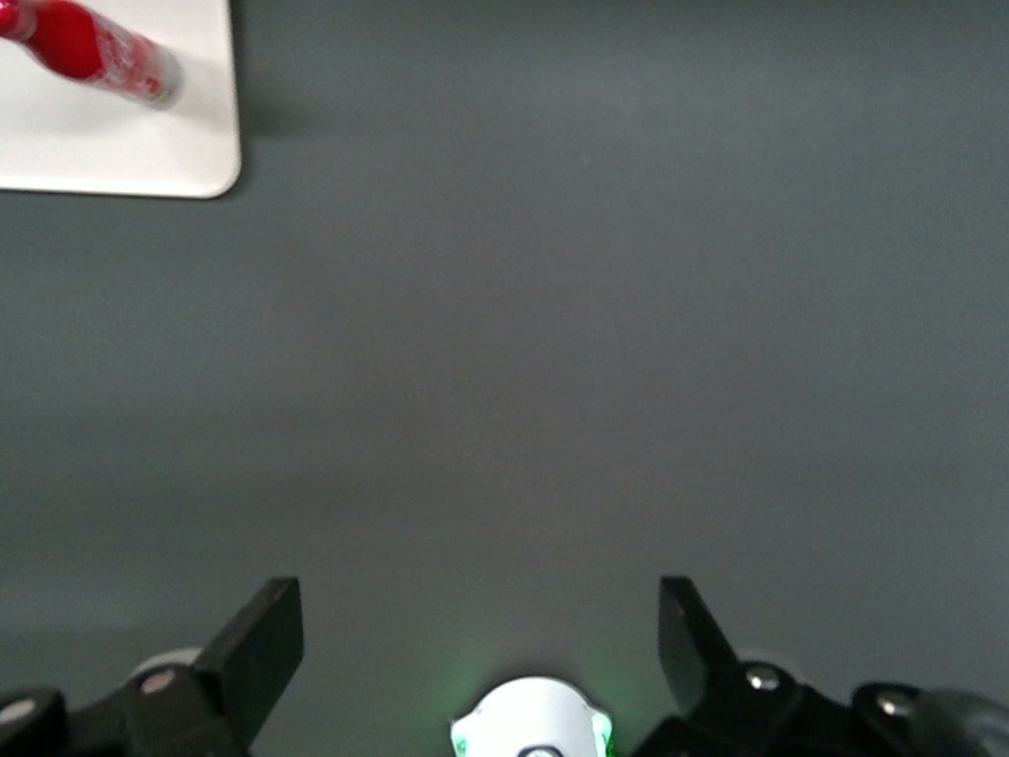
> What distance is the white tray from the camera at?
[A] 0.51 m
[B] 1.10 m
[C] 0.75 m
A
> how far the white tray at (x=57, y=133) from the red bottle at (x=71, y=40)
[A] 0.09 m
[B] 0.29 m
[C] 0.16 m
C
